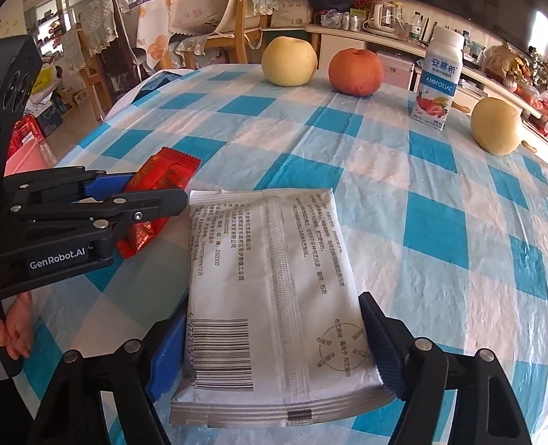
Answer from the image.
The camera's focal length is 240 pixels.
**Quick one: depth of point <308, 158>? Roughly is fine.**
8 inches

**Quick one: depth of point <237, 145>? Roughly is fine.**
8 inches

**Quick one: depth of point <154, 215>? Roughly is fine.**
5 inches

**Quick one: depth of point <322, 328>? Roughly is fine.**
4 inches

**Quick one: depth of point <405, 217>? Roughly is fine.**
6 inches

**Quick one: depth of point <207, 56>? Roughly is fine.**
54 inches

